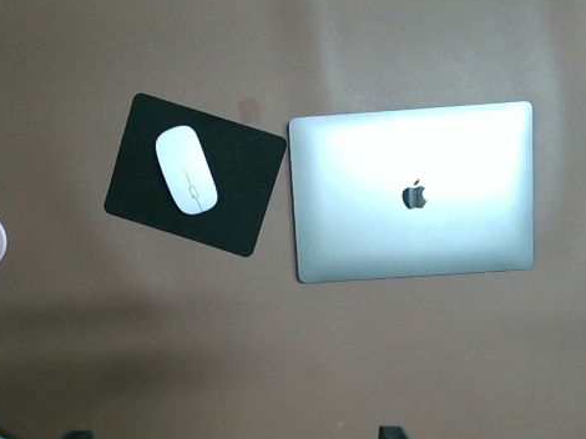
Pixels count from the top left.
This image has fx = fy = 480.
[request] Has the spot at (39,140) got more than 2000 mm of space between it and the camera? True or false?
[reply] False.
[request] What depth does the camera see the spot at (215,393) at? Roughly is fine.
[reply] 643 mm.
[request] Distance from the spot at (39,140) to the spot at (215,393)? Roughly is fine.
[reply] 412 mm.
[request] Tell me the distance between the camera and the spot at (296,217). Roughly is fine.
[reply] 627 mm.
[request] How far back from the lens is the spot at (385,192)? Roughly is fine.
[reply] 625 mm.
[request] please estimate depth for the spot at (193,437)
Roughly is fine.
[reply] 646 mm.
